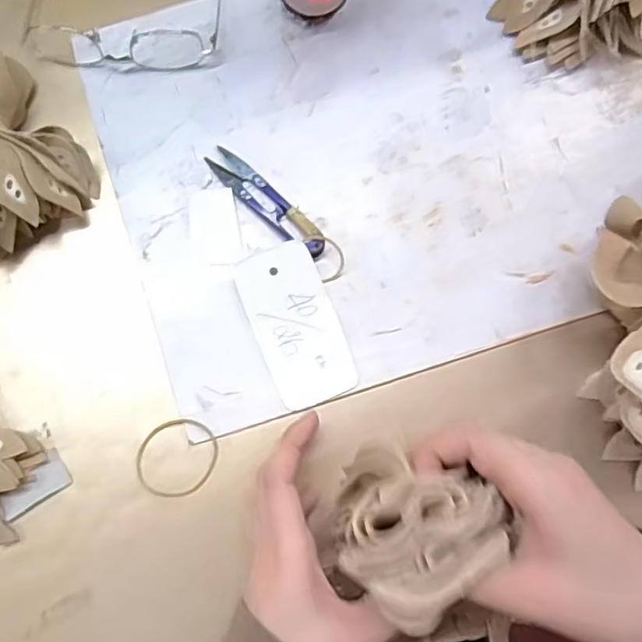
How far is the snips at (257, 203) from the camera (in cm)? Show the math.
Edges: (207, 157), (320, 258)
Physical size ≈ 10.3 cm
Apparent size = √((320 - 207)² + (258 - 157)²) = 152 px
Focal length ≈ 620 px
Depth = focal length × physical size / apparent size = 620 × 10.3 / 152 = 42.0 cm
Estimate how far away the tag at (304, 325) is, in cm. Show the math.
Edges: (264, 250), (326, 400)
Physical size ≈ 10.5 cm
Apparent size = √((326 - 264)² + (400 - 250)²) = 162 px
Depth = focal length × physical size / apparent size = 620 × 10.5 / 162 = 40.2 cm
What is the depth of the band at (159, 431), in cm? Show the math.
Edges: (135, 458), (219, 458)
Physical size ≈ 5.2 cm
Apparent size = 219 - 135 = 84 px
Depth = focal length × physical size / apparent size = 620 × 5.2 / 84 = 38.4 cm
